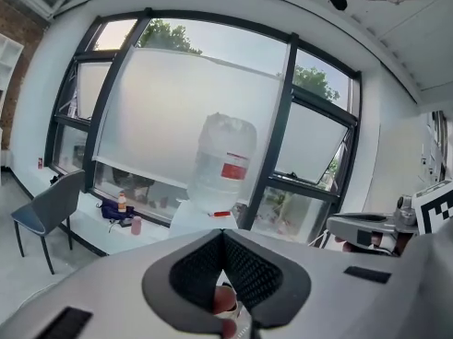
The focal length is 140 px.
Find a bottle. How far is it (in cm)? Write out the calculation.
Location: (221, 157)
Opposite edges: (204, 212), (235, 118)
Size in the image = √((235 - 204)² + (212 - 118)²) = 99 px
Real size ≈ 41.7 cm
Distance = focal length · real size / size in the image = 140 · 41.7 / 99 = 59.0 cm
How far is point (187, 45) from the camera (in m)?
1.130
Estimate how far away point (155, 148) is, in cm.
116.8
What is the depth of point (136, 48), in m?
1.099
